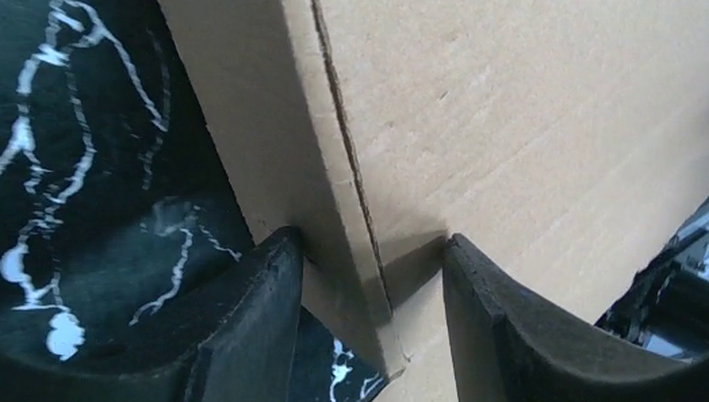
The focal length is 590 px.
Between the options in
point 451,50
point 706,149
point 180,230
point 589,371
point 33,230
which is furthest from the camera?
point 706,149

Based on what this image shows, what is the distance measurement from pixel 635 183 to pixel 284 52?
0.167 meters

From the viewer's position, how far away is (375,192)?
0.123 meters

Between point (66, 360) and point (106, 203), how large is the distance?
0.151 feet

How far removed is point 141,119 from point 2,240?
0.138 feet

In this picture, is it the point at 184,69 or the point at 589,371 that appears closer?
the point at 589,371

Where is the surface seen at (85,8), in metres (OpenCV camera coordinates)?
(-0.060, -0.043, 0.130)

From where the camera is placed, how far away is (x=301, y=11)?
0.095 m

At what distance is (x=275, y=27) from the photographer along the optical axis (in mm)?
99

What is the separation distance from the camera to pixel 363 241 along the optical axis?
127 mm

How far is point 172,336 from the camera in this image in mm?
83

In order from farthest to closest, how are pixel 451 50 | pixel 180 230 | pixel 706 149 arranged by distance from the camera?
pixel 706 149 → pixel 180 230 → pixel 451 50

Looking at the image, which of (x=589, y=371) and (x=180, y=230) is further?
(x=180, y=230)

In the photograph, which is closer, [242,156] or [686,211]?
[242,156]

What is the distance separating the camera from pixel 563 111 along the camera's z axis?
0.160 m

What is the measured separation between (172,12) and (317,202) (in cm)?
5.3

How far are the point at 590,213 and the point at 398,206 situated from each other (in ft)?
0.330

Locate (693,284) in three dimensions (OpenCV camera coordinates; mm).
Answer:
(277, 69, 467)

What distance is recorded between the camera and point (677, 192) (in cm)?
25.2

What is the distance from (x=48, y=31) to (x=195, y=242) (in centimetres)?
7.1

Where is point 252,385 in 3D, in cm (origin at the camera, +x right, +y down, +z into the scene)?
(-1.6, 2.9, 9.5)

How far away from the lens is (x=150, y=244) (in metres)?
0.165

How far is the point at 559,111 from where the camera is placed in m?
0.159
